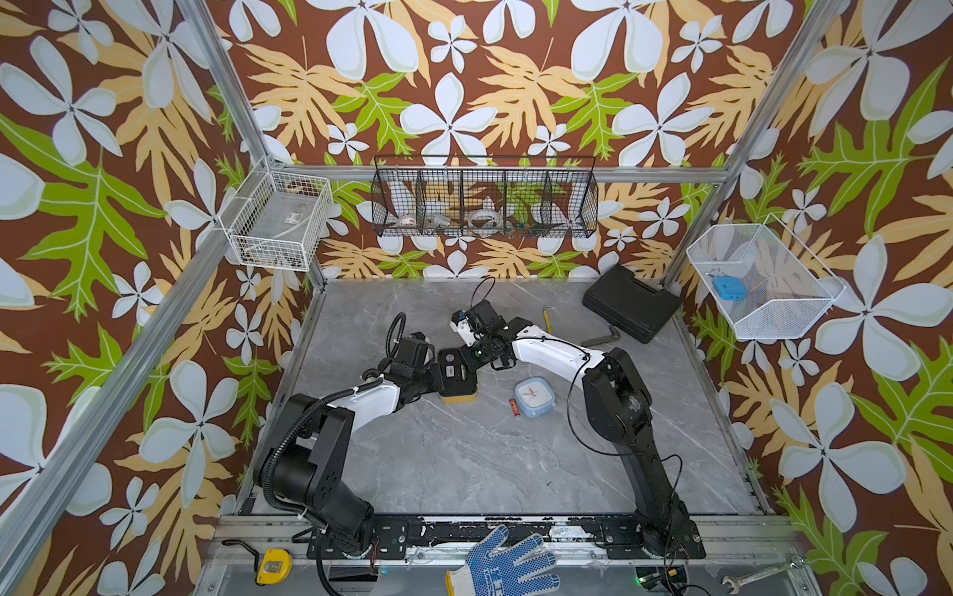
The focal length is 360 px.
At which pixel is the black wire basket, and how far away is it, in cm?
(464, 194), 98.3 cm
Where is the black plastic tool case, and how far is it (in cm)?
(642, 309), 110.4 cm
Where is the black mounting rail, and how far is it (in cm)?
(575, 536), 76.8 cm
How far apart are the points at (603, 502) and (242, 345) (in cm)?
90.7
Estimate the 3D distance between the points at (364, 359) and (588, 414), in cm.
66.8
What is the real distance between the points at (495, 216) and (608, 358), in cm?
55.0
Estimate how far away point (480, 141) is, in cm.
89.7
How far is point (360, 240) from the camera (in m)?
1.14
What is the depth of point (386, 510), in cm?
79.7
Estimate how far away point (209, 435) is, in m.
0.74
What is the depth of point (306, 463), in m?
0.46
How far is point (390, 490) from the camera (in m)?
0.82
